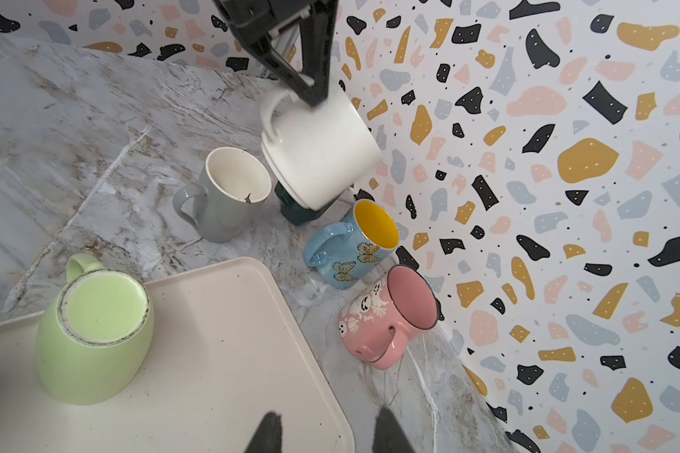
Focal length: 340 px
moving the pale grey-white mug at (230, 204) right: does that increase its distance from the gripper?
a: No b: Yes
a: No
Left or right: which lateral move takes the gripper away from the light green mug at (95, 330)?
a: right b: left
a: right
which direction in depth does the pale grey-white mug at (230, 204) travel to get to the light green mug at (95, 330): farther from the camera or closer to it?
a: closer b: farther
a: closer
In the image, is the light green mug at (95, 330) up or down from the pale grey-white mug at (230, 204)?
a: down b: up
a: down
